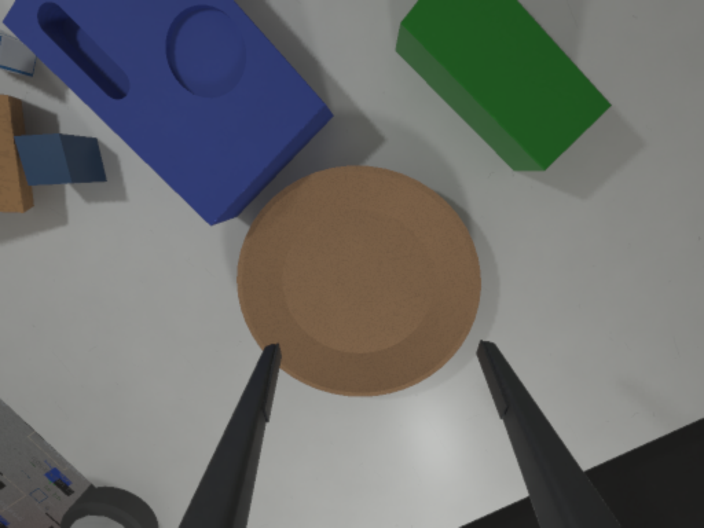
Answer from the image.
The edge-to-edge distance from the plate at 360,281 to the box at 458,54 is 4.8 cm.
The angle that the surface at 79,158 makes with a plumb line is 0°.
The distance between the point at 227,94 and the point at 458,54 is 13.1 cm.
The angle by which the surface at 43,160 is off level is 0°.
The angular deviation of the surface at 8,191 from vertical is 56°.
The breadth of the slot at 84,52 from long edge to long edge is 1.8 cm.
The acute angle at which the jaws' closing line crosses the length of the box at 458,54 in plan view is 43°.
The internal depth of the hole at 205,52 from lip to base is 0.4 cm.
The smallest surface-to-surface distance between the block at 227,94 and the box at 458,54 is 5.7 cm.
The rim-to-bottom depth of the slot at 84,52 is 1.7 cm.
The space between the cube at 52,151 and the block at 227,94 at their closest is 3.3 cm.
